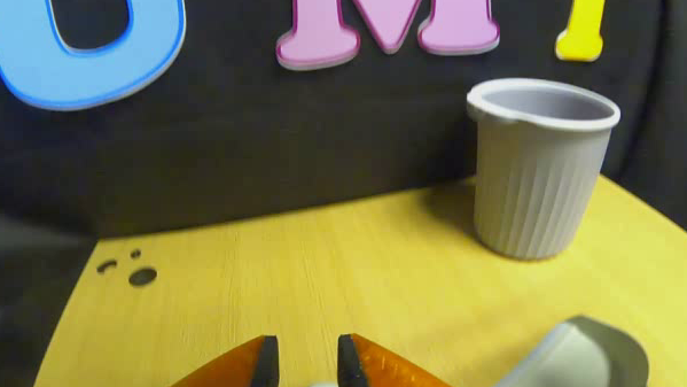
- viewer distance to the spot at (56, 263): 529 mm.
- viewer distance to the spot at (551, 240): 472 mm.
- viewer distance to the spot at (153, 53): 368 mm.
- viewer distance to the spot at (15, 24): 265 mm.
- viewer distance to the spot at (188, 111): 441 mm.
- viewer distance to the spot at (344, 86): 486 mm.
